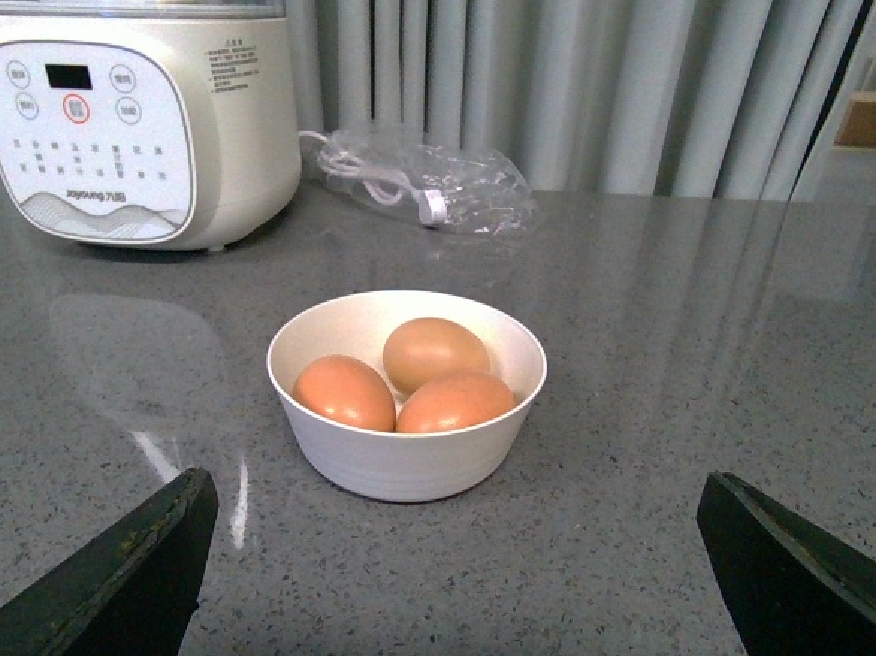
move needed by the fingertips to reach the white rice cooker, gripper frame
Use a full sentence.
Relative to the jaws and in their own frame, the white rice cooker is 0.177 meters to the left, 0.012 meters up and 0.331 meters forward.
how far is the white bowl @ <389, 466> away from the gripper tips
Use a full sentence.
The separation between the fingertips and the white bowl measures 0.121 meters.
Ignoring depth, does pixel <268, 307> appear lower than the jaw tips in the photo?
Nope.
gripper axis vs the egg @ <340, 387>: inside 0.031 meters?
nope
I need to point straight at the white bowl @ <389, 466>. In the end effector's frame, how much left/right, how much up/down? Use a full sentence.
The alignment correction needed for the white bowl @ <389, 466> in the gripper's own frame is 0.012 meters to the left and 0.076 meters down.
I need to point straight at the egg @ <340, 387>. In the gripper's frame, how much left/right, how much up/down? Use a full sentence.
Aligning the claw with the egg @ <340, 387> in the gripper's frame takes 0.032 meters to the left and 0.063 meters down.
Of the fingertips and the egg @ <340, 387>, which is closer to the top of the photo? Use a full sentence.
The egg @ <340, 387> is nearer the top of the photo than the fingertips.
